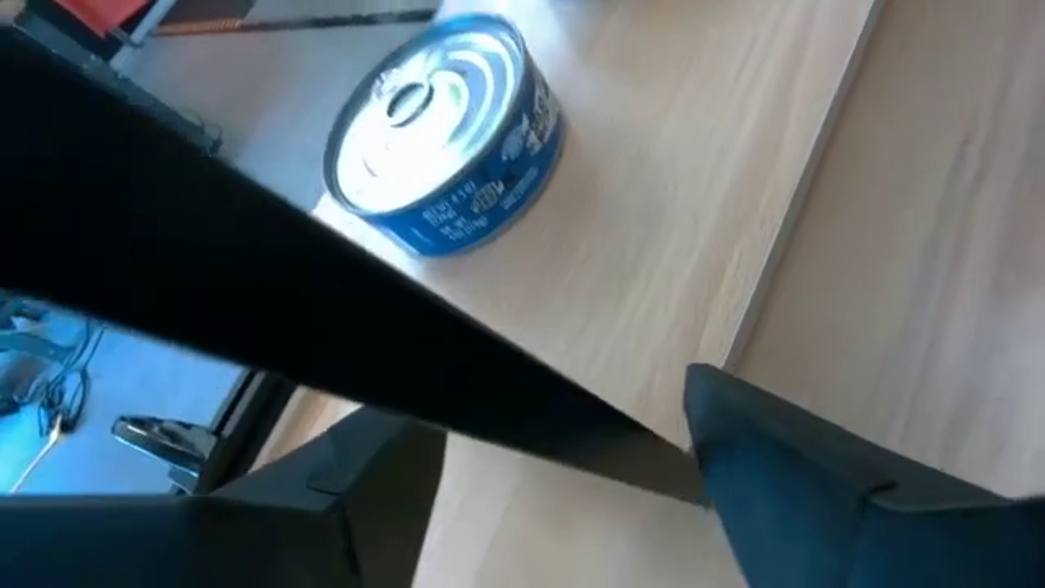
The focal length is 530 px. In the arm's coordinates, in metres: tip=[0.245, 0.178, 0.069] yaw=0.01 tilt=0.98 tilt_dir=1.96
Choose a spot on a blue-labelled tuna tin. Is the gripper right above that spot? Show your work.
Blue-labelled tuna tin: at (444, 146)
Spot straight below the gripper: (678, 468)
Error right in the picture ~ -0.044 m
Error up in the picture ~ 0.096 m
Picture right, in the arm's axes = (cos(yaw), sin(yaw)) = (cos(0.01), sin(0.01)) = (1.000, 0.010)
Picture up, in the arm's axes = (-sin(yaw), cos(yaw)) = (-0.010, 1.000)
Move = error right * picture right + error up * picture up = -0.044 * (1.000, 0.010) + 0.096 * (-0.010, 1.000) = (-0.045, 0.096) m
Goal = tip + move = (0.245, 0.178) + (-0.045, 0.096) = (0.200, 0.274) m
Length of the move = sqrt((-0.045)**2 + 0.096**2) = 0.106 m
Lined up (within 0.02 m)? 0.106 >= 0.02, so no
